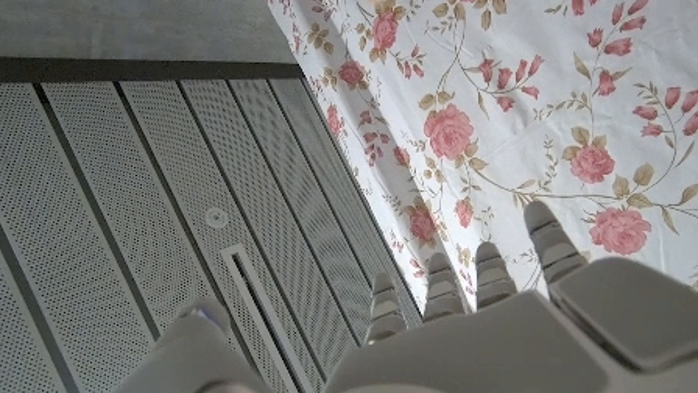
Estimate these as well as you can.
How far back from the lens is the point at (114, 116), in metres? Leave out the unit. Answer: 1.280
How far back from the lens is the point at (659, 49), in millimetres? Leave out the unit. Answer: 368
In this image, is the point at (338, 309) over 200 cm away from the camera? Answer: no
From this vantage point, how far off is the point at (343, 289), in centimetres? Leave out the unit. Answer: 146.3
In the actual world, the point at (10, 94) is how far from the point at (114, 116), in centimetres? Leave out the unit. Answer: 23.4
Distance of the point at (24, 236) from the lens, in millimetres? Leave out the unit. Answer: 1016
